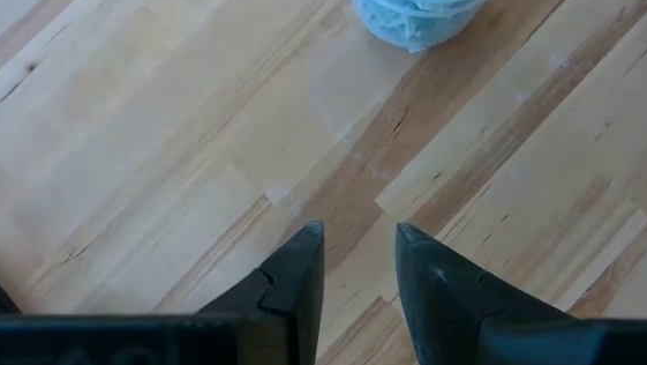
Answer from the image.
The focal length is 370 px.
1. From the camera, how far is pixel [421, 213]?
24.1 cm
2. Work out how much farther pixel [171, 20] lies from the camera than pixel [298, 317] does.
20.5 cm
3. I need to know: is pixel [430, 151] over 10 cm from the camera?
Yep
4. Let me know the depth of pixel [32, 306].
25.4 cm
5. Which one's further back, pixel [459, 6] or pixel [175, 74]?
Pixel [175, 74]
